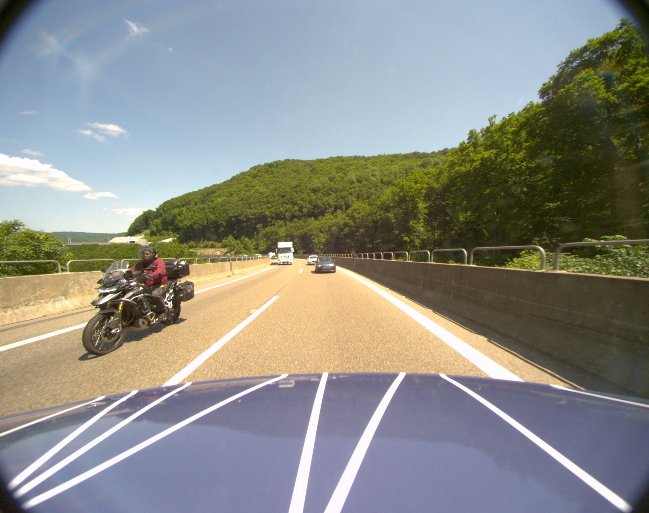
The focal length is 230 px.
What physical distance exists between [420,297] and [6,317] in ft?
36.5

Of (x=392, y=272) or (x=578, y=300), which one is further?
(x=392, y=272)

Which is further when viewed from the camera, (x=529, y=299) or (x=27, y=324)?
(x=27, y=324)

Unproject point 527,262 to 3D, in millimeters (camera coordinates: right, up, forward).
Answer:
(11888, -179, 13421)

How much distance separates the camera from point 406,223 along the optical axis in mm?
72625

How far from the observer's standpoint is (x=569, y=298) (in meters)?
2.98

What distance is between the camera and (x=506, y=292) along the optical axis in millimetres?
3999

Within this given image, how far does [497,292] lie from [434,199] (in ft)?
255

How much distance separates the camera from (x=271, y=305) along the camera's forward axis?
7704 millimetres

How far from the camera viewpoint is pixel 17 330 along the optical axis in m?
5.69

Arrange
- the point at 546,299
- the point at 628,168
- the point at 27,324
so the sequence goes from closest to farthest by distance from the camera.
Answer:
the point at 546,299, the point at 27,324, the point at 628,168

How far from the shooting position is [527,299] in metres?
3.60

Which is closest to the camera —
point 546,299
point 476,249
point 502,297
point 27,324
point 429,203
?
point 546,299

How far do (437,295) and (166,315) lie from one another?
670 centimetres

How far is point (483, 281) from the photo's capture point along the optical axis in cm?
462

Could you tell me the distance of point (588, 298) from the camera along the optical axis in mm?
2755

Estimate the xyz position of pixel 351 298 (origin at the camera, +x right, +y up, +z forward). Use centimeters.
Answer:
(94, -144, 837)

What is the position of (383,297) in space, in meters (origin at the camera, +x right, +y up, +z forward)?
(2.10, -1.40, 8.26)

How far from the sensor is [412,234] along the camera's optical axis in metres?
72.2

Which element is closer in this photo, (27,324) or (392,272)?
(27,324)

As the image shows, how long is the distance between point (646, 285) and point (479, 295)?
1004 centimetres

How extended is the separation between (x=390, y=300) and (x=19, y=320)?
10334 mm

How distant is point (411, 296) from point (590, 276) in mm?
9824
